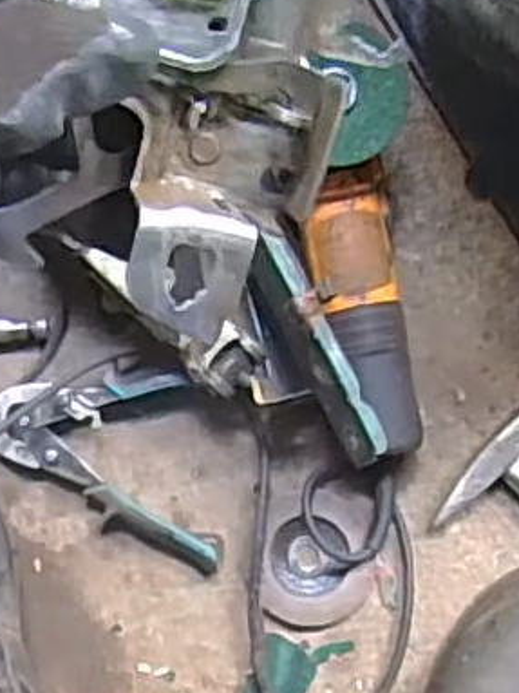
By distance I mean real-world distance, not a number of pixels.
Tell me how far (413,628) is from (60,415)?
29.0 cm

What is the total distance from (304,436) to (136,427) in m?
0.121

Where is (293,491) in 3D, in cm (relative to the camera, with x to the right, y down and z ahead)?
(2.3, 10.4, 72.6)

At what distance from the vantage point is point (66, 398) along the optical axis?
701 millimetres

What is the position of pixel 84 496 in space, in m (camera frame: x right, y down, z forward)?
(-0.125, 0.106, 0.707)

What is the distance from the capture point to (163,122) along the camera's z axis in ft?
0.830

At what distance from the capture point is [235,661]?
0.705 meters

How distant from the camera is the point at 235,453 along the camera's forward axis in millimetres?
728

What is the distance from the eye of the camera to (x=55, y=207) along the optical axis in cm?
25.9

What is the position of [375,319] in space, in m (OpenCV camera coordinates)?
(0.077, -0.018, 0.697)

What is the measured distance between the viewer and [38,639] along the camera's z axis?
700mm

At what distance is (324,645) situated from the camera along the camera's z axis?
716 mm

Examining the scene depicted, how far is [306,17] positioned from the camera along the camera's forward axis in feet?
0.847

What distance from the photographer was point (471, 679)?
66.4cm
